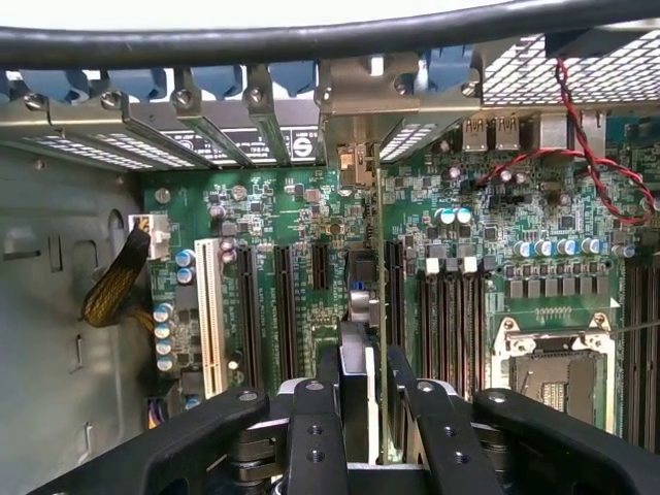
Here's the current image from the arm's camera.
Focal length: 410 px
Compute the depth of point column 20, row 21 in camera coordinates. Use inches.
Estimated at 2.9 in.
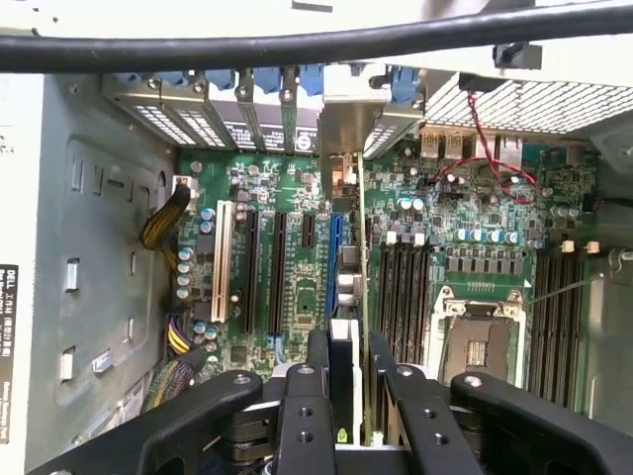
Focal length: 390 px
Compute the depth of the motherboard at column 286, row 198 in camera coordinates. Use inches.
Estimated at 11.4 in.
